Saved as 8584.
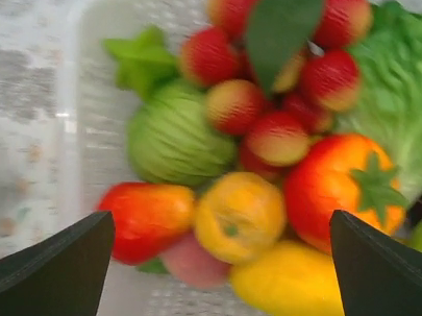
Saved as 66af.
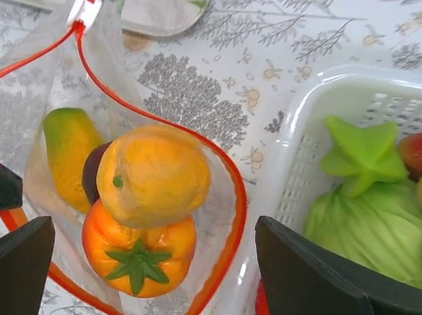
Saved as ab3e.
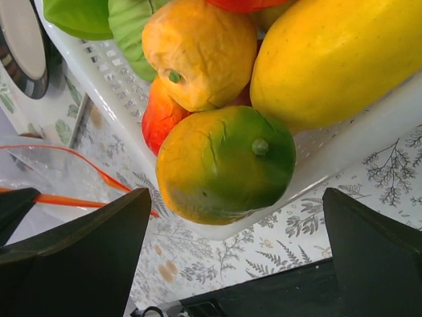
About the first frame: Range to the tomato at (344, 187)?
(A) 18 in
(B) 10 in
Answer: (B) 10 in
